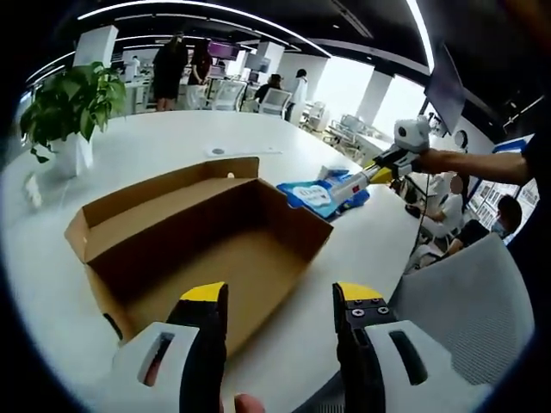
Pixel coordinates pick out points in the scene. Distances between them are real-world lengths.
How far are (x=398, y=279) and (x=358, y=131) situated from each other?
4.226 meters

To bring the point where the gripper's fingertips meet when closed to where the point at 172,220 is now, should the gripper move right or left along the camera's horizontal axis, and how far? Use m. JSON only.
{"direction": "left", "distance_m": 0.133}

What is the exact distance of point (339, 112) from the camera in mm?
4579

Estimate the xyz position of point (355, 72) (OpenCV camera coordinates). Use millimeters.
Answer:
(2092, -3802, 3890)

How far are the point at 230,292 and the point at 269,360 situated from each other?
0.111m

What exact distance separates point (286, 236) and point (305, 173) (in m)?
0.329

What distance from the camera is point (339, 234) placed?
0.402 m

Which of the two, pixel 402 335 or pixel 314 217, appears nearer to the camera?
pixel 402 335

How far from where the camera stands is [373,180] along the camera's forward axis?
31.9 cm

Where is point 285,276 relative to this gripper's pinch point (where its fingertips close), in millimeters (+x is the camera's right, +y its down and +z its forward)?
(7, 63, 149)

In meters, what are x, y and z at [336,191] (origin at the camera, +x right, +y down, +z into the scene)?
(0.102, -0.026, 0.335)

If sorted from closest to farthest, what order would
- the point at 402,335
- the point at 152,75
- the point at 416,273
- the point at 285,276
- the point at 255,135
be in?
the point at 402,335 < the point at 285,276 < the point at 416,273 < the point at 255,135 < the point at 152,75

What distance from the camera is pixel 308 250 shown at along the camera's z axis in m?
0.297

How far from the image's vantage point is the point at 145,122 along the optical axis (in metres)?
0.585

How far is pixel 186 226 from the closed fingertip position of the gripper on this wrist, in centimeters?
16.1

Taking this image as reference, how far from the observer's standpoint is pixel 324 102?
15.436 ft

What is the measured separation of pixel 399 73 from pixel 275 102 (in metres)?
3.685

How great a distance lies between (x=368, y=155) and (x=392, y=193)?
5.586 ft

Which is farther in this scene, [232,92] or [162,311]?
[232,92]

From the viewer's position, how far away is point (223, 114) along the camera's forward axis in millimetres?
922

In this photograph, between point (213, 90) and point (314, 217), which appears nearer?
point (314, 217)

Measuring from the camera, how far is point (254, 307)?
0.217 m

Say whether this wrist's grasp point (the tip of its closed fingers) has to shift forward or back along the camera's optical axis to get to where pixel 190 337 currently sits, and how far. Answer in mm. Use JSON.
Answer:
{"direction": "back", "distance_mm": 75}

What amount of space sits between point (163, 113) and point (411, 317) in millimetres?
1230

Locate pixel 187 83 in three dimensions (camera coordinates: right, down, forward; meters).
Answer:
(-1.435, -1.826, 2.011)

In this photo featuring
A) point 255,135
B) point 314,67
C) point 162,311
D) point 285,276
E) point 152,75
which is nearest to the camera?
point 162,311

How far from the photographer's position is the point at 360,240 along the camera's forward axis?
0.407 m
